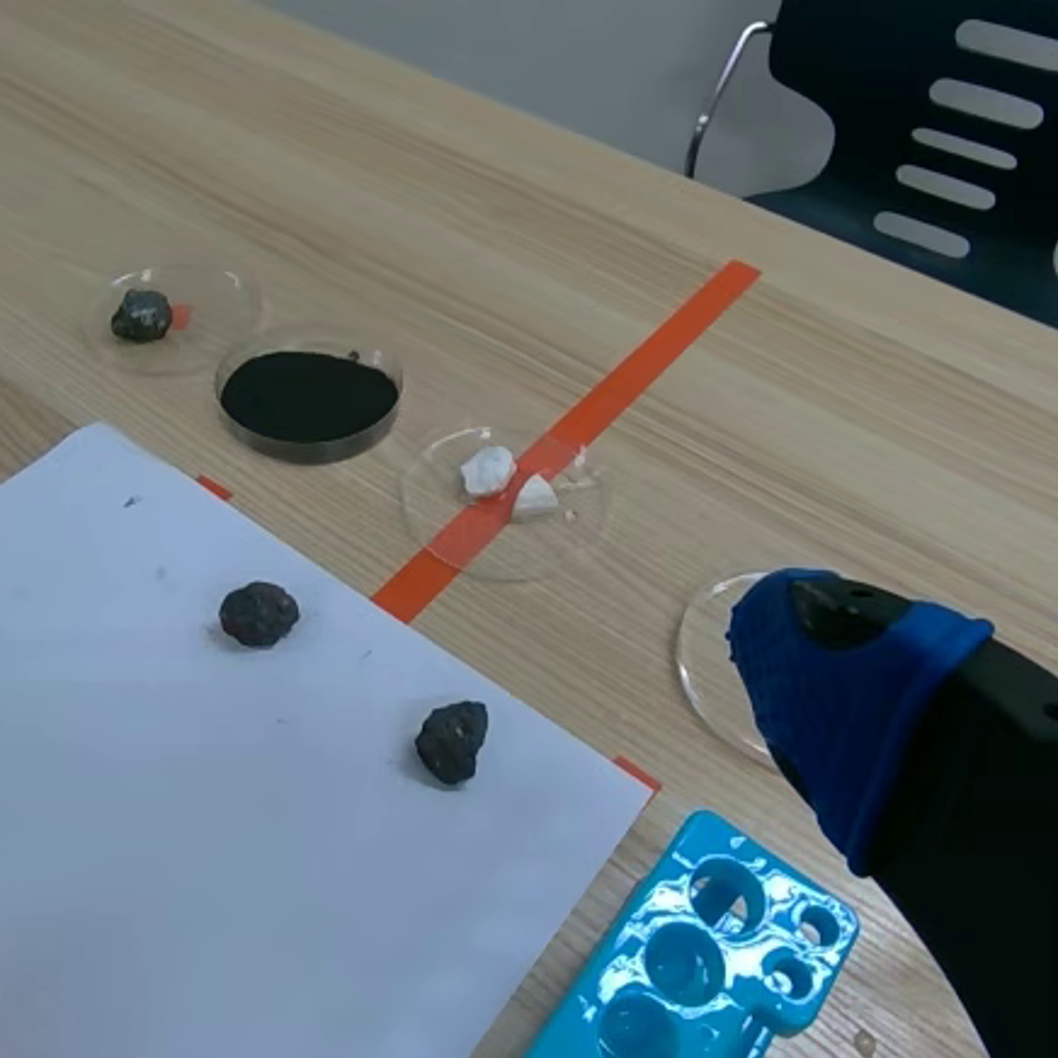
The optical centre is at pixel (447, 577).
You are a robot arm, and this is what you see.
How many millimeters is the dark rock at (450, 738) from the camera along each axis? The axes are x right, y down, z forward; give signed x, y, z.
(1, 56, 330)
